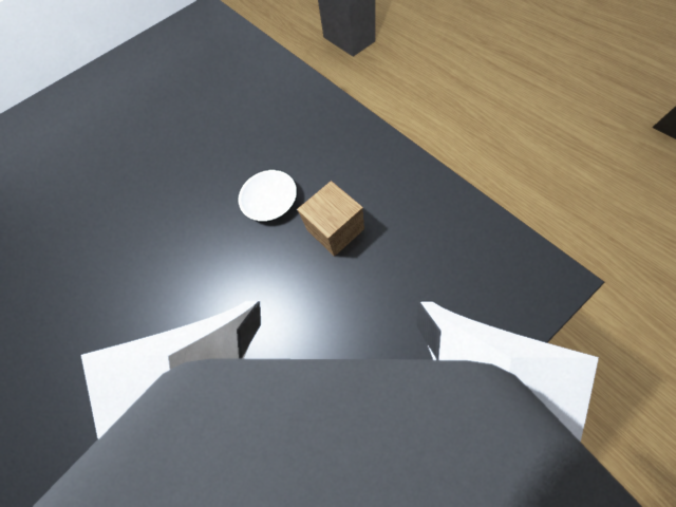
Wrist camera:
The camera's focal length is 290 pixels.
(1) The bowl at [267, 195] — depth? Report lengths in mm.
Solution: 430 mm from the camera.
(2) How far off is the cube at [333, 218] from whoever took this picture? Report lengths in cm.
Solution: 34.2 cm.
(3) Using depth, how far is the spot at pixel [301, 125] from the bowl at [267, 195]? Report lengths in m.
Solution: Estimated: 0.144 m.
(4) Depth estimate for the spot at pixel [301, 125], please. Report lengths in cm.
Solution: Its depth is about 48.2 cm.
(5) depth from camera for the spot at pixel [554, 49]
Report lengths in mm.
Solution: Around 1750 mm.
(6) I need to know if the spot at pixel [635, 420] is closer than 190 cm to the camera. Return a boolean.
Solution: true
